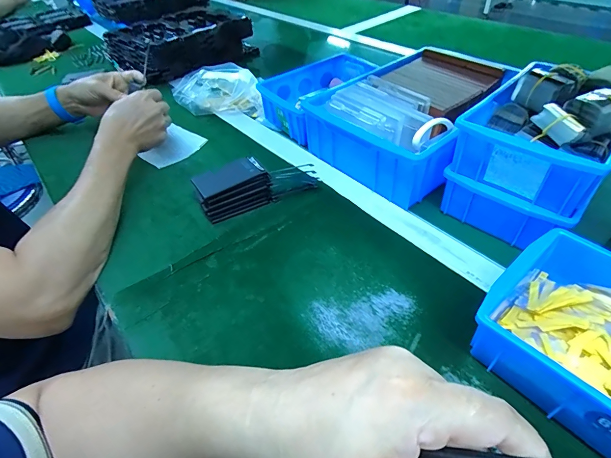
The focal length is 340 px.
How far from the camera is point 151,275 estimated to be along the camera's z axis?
38.2 cm

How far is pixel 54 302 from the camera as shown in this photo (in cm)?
33.6

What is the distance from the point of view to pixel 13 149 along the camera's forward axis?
183.9cm

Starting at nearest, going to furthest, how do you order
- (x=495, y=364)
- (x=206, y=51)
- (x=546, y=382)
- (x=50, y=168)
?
(x=546, y=382) → (x=495, y=364) → (x=50, y=168) → (x=206, y=51)

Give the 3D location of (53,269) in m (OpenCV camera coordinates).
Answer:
(-0.244, 0.040, 0.332)

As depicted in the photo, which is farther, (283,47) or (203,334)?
(283,47)

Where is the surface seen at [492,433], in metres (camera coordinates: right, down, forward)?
(0.070, 0.077, 0.130)

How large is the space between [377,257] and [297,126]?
272 mm

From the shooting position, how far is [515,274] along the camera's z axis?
0.922 feet

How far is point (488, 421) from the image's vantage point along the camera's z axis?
0.130m

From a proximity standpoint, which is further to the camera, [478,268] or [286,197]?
[286,197]

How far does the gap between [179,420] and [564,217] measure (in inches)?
14.20

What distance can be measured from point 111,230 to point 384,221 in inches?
12.81

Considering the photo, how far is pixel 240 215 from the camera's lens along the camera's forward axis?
44.2cm

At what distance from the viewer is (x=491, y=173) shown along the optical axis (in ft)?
1.166

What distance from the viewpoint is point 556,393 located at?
0.242 m

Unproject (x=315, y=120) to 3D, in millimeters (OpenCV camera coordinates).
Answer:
(14, -152, 486)

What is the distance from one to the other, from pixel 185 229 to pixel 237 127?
0.247 meters

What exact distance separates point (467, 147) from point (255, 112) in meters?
0.423

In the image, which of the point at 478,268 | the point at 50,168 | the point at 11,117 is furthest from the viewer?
the point at 50,168

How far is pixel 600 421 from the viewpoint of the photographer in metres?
0.226

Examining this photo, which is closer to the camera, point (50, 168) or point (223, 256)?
point (223, 256)

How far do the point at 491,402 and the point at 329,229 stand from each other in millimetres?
292
